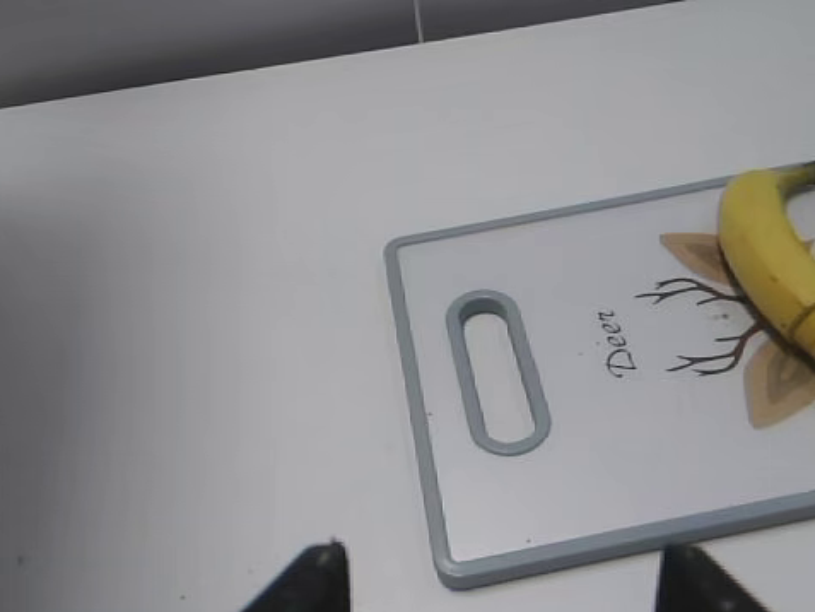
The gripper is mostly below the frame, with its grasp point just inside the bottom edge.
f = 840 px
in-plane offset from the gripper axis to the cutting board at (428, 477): 1.2 inches to the left / 4.2 inches down
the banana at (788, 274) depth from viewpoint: 16.1 inches
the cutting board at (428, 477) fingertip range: 10.7 inches
